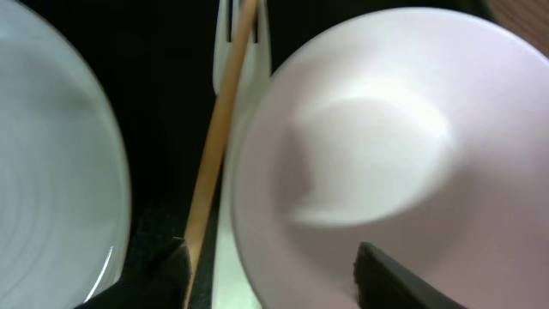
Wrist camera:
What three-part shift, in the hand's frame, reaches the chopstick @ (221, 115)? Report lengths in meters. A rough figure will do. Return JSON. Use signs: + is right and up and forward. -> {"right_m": -0.02, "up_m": 0.04, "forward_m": 0.04}
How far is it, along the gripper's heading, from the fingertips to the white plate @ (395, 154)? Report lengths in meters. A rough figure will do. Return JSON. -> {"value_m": 0.05}
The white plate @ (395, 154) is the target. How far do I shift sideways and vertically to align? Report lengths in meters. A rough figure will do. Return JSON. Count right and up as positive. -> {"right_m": 0.06, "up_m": 0.02}
